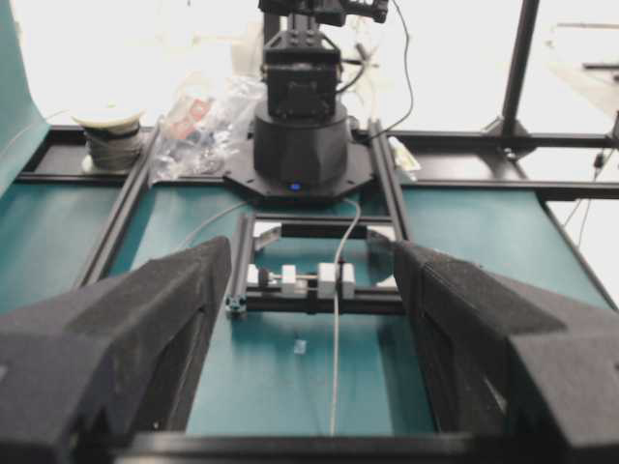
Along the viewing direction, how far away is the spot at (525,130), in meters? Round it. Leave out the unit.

0.95

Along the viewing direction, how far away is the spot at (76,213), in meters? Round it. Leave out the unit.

0.74

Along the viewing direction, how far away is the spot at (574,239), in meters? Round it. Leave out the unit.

0.74

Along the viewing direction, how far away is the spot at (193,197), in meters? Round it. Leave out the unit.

0.79

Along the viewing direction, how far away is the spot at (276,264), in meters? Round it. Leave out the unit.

0.66

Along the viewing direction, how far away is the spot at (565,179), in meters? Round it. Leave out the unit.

0.86

